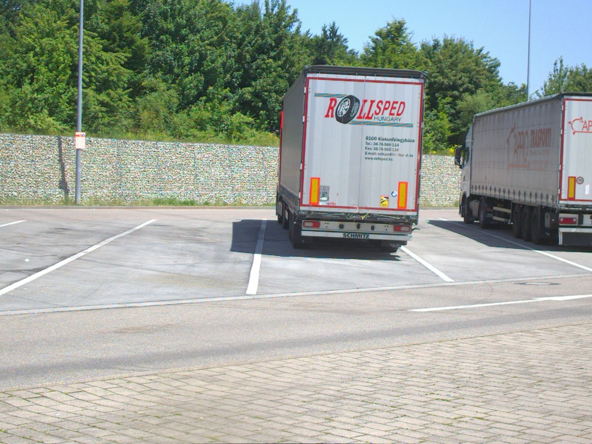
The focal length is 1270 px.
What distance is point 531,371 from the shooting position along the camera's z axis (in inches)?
396

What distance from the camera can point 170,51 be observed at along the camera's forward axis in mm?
56113

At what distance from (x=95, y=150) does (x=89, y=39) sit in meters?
5.97

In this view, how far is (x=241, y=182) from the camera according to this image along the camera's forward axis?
2144 inches

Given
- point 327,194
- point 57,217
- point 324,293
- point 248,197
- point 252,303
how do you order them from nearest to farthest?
point 252,303 < point 324,293 < point 327,194 < point 57,217 < point 248,197

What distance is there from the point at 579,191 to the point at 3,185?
2261 cm

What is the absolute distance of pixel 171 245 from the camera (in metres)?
28.4

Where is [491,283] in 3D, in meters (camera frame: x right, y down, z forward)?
(3.44, 1.08, 22.40)

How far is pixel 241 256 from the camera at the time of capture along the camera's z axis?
2607 centimetres

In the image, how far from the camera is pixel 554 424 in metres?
7.97

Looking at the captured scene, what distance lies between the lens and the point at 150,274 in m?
21.4

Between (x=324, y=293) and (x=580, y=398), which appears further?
(x=324, y=293)

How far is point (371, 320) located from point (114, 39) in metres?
39.5

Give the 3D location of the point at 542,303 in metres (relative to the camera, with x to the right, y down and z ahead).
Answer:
(3.48, 1.14, 17.91)

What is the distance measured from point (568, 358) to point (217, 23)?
48.8 m

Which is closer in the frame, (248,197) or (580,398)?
(580,398)

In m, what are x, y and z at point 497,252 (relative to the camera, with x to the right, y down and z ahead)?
(4.81, 0.74, 30.38)

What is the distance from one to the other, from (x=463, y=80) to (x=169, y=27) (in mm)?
20046

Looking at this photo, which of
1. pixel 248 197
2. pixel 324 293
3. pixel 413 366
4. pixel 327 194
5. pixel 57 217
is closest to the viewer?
pixel 413 366

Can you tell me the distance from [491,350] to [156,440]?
4.95 metres

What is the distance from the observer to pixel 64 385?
30.6ft

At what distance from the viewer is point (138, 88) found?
55692 millimetres

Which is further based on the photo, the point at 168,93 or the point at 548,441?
the point at 168,93
